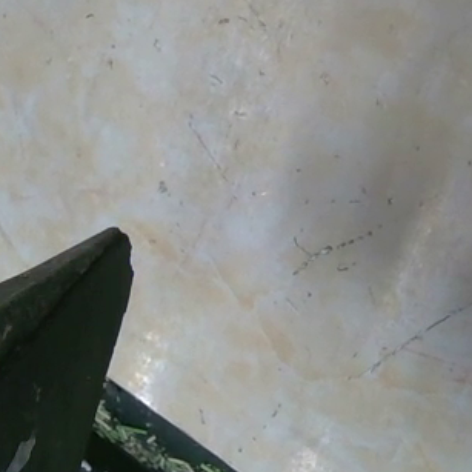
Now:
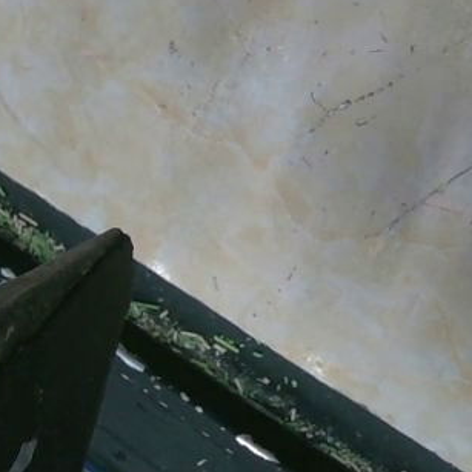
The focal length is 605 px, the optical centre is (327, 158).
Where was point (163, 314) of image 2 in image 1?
[151, 439]
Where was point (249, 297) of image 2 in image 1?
[235, 432]
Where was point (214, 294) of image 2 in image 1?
[200, 427]
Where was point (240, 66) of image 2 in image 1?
[227, 209]
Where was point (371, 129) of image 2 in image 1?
[352, 275]
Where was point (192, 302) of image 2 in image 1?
[179, 433]
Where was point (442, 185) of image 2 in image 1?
[421, 332]
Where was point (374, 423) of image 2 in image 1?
out of view
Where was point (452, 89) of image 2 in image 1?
[429, 241]
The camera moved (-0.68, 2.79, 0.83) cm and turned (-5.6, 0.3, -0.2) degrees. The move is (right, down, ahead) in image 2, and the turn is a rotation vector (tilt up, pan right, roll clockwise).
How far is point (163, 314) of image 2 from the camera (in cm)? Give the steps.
In image 1: (151, 439)
Lens distortion: small
Corrected for the turn = (151, 439) rotated by (5.6, -0.3, 0.2) degrees = (154, 370)
Disparity in y = 370 - 314 = 56 px
Pixels from centre = 370 - 158 = 212 px
Depth = (focal length × move down - pixels from centre × move ahead) / disparity = (605 × 2.79 - 212 × 0.83) / 56 = (1687.95 - 175.96) / 56 = 1511.99 / 56 = 27.0 cm
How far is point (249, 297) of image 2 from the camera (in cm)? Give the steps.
In image 1: (235, 432)
Lens distortion: small
Corrected for the turn = (235, 432) rotated by (5.6, -0.3, 0.2) degrees = (234, 363)
Disparity in y = 363 - 297 = 66 px
Pixels from centre = 363 - 158 = 205 px
Depth = (focal length × move down - pixels from centre × move ahead) / disparity = (605 × 2.79 - 205 × 0.83) / 66 = (1687.95 - 170.15) / 66 = 1517.8 / 66 = 23.0 cm
